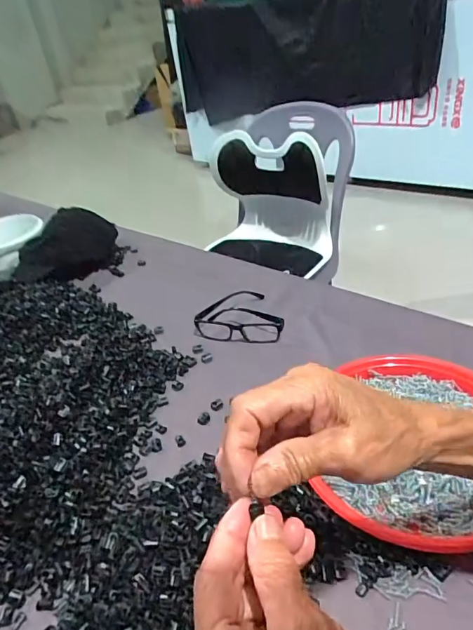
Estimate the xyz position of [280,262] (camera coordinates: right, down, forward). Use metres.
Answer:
(0.125, -0.151, 1.292)

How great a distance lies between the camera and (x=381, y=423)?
229 millimetres

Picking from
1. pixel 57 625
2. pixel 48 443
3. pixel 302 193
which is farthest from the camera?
pixel 302 193

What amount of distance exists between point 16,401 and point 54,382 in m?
0.049

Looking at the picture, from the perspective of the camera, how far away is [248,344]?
0.658 meters

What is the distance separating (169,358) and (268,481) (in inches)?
17.47

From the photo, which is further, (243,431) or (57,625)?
(57,625)

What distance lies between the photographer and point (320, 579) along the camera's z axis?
15.27 inches

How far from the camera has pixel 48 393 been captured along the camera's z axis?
0.568 m

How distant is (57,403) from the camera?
552 millimetres

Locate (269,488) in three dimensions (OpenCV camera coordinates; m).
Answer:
(0.016, 0.085, 0.222)

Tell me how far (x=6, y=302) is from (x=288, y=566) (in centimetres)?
72.3

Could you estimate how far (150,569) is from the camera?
38.1 cm

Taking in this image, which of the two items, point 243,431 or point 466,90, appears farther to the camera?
point 466,90

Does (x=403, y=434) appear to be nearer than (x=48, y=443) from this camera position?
Yes

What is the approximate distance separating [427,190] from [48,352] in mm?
1960

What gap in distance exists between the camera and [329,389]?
0.747 feet

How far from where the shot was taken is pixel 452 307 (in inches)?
55.81

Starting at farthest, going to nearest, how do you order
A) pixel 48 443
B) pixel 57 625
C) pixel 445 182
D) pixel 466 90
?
pixel 445 182, pixel 466 90, pixel 48 443, pixel 57 625

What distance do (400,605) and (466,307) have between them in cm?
122.6

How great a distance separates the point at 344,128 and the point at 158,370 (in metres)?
0.856

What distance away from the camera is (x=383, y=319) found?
2.225ft

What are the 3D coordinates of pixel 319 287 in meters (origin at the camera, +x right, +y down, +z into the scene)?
(0.137, -0.044, 0.744)
